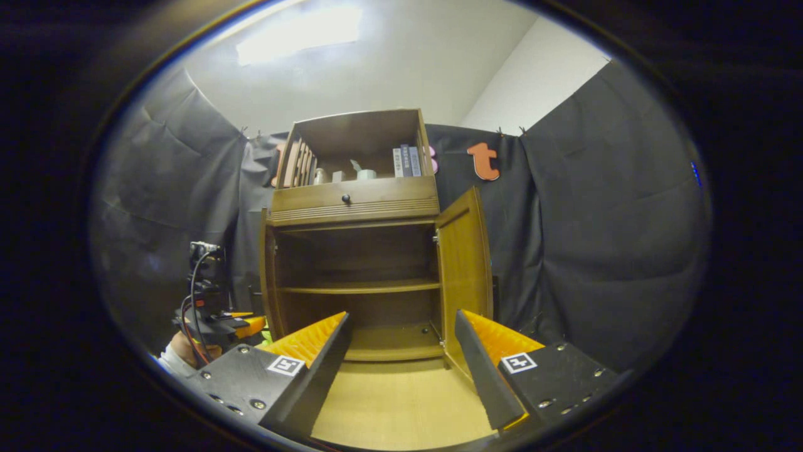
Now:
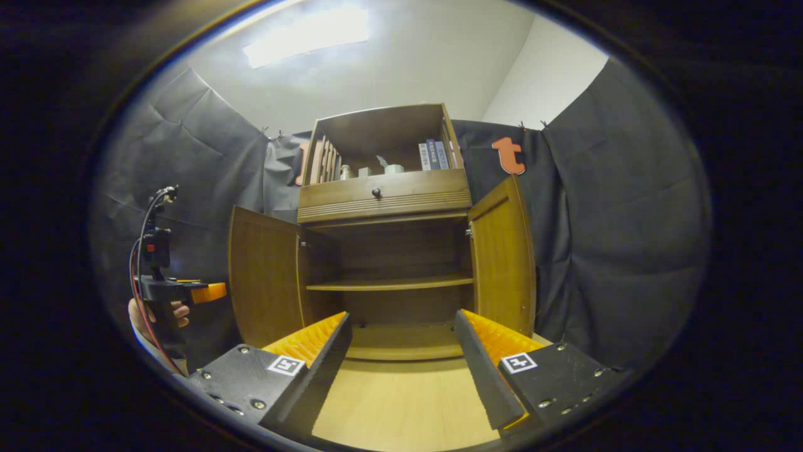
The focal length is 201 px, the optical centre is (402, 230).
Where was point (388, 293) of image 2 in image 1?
[359, 295]
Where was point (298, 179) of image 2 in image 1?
[274, 181]
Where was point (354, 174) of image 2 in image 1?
[327, 178]
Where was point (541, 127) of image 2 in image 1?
[519, 133]
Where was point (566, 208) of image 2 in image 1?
[538, 214]
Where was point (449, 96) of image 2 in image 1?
[432, 99]
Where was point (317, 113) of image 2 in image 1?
[295, 115]
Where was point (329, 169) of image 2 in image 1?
[303, 171]
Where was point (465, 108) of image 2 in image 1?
[445, 112]
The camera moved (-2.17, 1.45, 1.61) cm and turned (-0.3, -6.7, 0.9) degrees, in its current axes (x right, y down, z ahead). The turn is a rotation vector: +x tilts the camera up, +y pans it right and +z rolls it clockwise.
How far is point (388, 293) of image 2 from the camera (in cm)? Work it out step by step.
Same point in image 1: (359, 295)
Lens distortion: too large to triangulate
Depth by eye ≈ 77.4 cm
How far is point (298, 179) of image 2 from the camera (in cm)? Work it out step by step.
Same point in image 1: (274, 181)
Lens distortion: too large to triangulate
Depth by eye ≈ 82.5 cm
